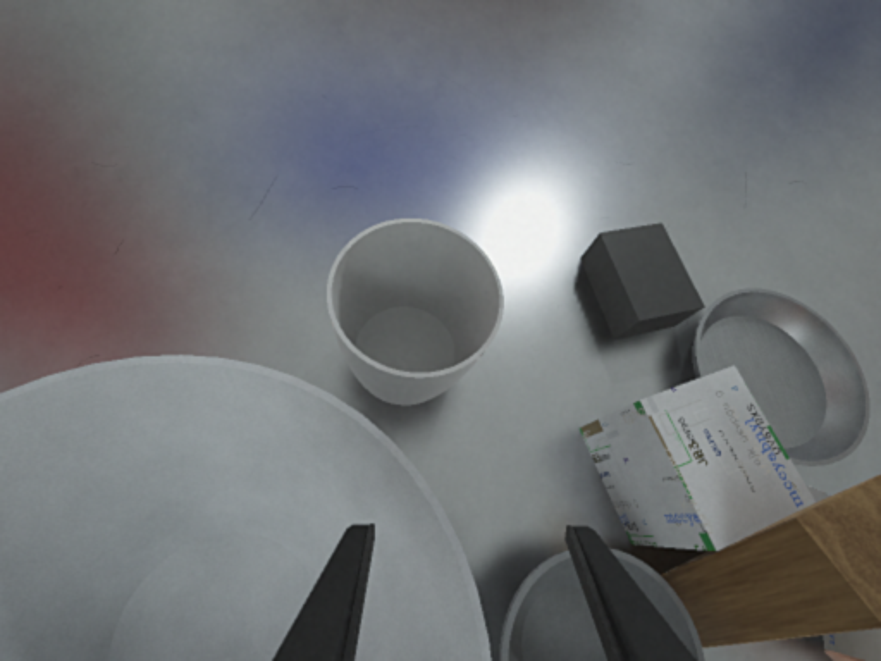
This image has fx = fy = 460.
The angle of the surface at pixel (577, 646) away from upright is 90 deg.
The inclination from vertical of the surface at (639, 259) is 90 deg.
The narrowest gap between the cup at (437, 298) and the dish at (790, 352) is 5.0in.
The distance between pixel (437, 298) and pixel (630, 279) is 4.3in.
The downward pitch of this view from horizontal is 66 deg.
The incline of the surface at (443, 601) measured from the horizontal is 61 deg.
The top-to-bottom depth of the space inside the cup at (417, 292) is 2.8in.
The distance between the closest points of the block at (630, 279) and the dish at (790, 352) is 0.2in.
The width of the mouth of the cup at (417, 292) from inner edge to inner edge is 2.6in.
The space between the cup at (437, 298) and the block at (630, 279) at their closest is 3.6in.
